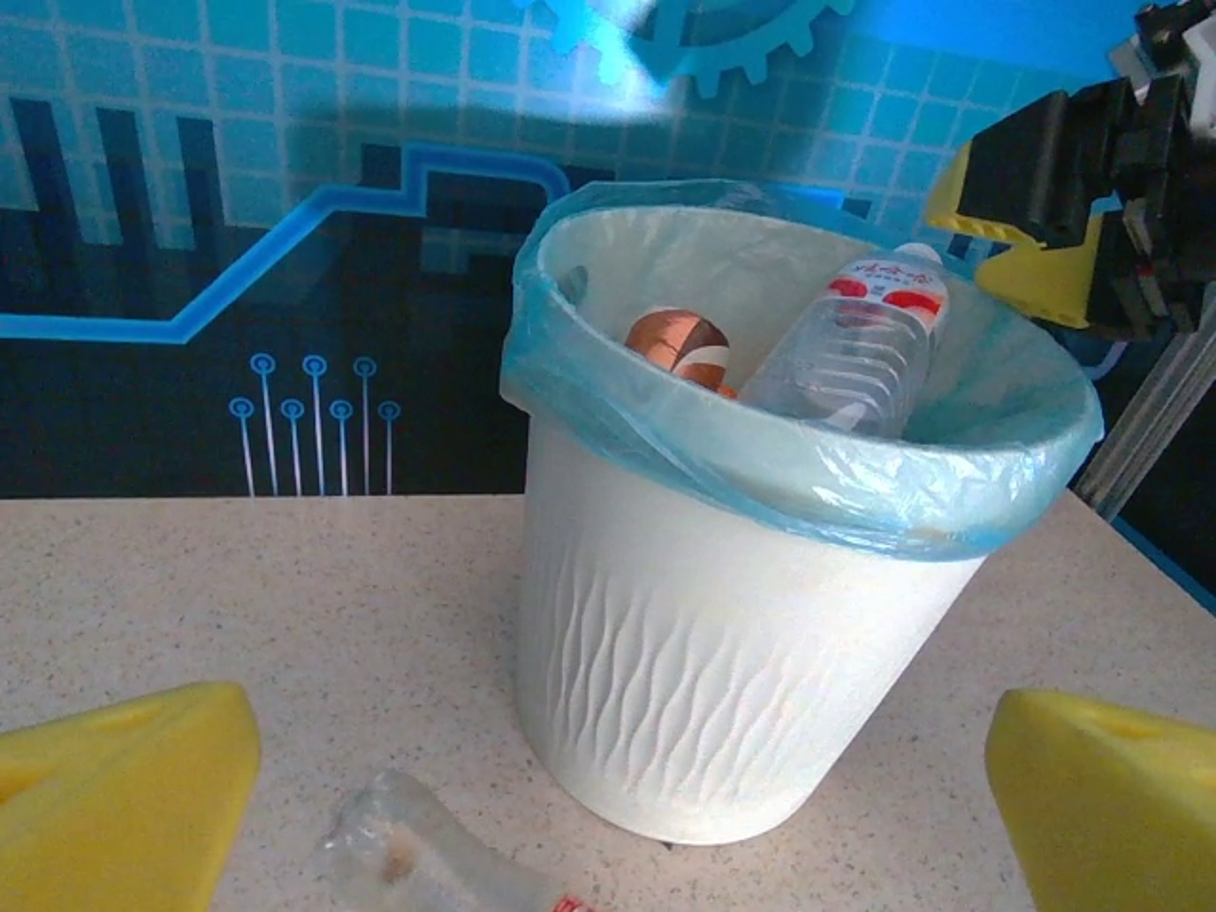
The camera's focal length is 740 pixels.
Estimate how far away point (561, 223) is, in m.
0.378
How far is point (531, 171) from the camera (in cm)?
51.7
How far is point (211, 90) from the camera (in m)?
0.446
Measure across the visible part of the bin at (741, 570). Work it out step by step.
True size ≈ 24.0 cm
Edge pixels: (513, 320), (914, 652)
Apparent size = √((914 - 513)² + (652 - 320)²) = 521 px
